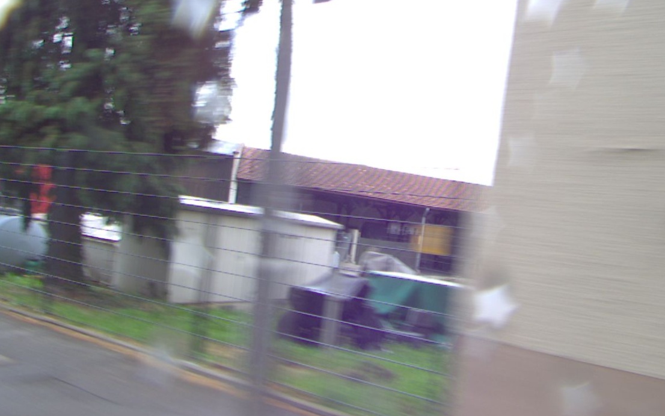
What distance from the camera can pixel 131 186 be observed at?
27.7 feet

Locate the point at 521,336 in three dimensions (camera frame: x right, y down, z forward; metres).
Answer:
(1.23, 0.80, 3.73)

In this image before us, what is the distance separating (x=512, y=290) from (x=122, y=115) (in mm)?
6820

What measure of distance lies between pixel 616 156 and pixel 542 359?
1.30m

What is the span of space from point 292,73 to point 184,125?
5.12m

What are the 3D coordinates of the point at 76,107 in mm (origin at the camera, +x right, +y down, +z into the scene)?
(-3342, -1251, 8202)

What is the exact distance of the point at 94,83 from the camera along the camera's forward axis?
29.5 feet

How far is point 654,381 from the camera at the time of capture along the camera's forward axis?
10.6 ft

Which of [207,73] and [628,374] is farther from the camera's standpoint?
[207,73]

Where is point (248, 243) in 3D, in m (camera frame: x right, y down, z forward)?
(-1.84, 0.78, 13.27)

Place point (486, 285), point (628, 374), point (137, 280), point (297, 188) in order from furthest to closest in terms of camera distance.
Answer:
1. point (137, 280)
2. point (486, 285)
3. point (628, 374)
4. point (297, 188)

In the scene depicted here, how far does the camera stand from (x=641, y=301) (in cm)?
336

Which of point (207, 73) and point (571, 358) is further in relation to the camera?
point (207, 73)

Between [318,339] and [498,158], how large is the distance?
5.94 meters

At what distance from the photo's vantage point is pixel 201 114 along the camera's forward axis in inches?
254

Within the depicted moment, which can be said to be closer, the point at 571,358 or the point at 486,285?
the point at 571,358

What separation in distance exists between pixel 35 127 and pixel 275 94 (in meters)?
3.79

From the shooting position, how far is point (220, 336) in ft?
27.2

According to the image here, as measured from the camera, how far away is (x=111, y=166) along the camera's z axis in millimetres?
8458

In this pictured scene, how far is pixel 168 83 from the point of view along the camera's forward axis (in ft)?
21.7

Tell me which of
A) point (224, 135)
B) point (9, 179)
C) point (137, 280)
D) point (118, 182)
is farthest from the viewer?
point (137, 280)

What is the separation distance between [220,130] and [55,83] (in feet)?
8.80

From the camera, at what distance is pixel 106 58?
8.78m
